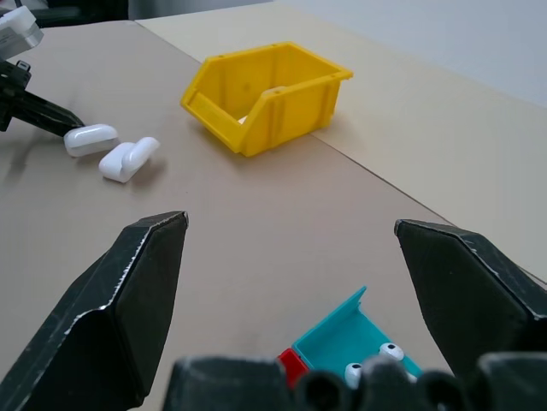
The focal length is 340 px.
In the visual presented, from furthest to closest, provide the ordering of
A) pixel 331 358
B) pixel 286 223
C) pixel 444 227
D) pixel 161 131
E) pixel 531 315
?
1. pixel 161 131
2. pixel 286 223
3. pixel 331 358
4. pixel 444 227
5. pixel 531 315

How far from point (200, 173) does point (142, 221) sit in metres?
0.27

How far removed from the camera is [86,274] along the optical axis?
0.06 meters

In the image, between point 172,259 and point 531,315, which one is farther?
point 172,259

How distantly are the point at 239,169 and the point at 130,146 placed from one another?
0.11 metres

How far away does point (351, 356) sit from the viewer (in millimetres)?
214

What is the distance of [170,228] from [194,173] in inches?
10.60

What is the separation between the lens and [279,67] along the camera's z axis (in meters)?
0.45

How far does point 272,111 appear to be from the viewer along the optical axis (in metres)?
0.35

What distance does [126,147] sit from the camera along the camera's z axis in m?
0.33

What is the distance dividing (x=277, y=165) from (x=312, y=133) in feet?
0.28

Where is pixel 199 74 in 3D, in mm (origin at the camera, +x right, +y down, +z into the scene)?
(-81, -147, 388)

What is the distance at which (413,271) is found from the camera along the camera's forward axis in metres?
0.09

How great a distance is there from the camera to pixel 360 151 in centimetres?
39.9

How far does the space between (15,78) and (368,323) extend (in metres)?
0.38

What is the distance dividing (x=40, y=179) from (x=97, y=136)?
0.07 meters

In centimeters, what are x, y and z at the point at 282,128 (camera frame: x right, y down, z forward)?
(1.4, -8.2, 37.6)

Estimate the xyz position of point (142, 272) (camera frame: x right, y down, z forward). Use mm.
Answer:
(-25, 14, 65)

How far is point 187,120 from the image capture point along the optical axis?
41.9cm

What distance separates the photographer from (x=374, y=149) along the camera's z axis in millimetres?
406

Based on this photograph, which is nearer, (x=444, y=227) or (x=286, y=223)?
(x=444, y=227)

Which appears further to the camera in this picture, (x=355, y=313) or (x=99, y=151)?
(x=99, y=151)

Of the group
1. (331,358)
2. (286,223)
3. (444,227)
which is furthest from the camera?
(286,223)
